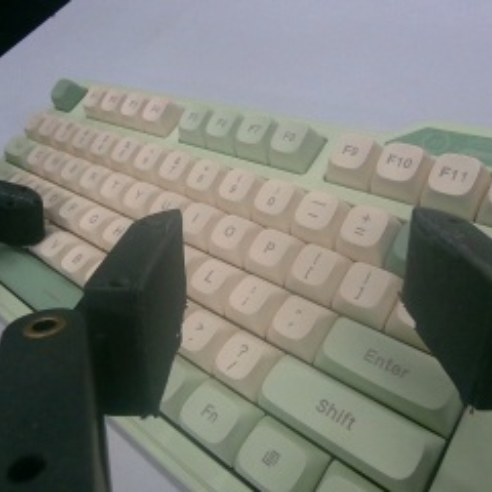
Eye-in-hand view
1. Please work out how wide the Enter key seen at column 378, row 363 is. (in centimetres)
1.7 centimetres
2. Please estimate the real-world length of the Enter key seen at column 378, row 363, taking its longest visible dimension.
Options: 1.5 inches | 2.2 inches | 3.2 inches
1.5 inches
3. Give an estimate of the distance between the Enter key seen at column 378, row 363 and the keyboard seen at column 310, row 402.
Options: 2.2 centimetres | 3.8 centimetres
2.2 centimetres
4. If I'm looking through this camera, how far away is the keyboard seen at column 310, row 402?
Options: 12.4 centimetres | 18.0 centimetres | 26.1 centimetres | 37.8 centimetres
12.4 centimetres
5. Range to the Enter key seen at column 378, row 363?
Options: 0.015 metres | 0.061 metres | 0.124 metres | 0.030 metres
0.124 metres
